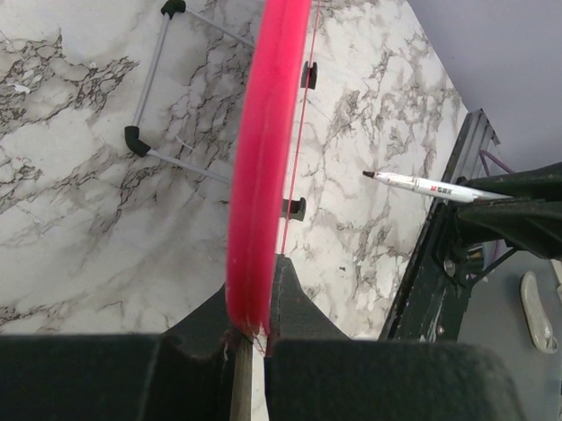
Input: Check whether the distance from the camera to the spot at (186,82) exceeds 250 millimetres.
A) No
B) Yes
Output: B) Yes
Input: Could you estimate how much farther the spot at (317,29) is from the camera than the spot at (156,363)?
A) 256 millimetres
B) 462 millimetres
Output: B) 462 millimetres
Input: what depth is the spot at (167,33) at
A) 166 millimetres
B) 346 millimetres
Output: B) 346 millimetres
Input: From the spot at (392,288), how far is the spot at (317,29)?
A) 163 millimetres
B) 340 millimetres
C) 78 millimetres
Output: B) 340 millimetres
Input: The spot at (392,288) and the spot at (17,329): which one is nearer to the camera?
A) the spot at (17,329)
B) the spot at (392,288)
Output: A) the spot at (17,329)
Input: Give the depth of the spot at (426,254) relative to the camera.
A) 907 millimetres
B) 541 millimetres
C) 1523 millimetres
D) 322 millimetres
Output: B) 541 millimetres
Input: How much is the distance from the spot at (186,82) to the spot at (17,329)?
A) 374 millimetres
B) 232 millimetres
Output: B) 232 millimetres
